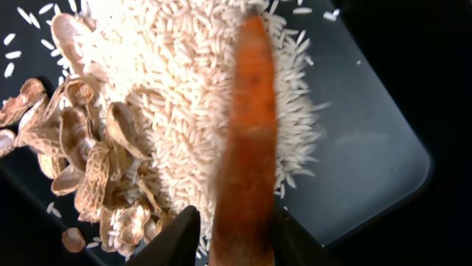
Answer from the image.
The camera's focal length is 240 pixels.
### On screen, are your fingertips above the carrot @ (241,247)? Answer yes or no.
yes

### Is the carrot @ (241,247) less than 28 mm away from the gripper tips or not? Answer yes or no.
yes

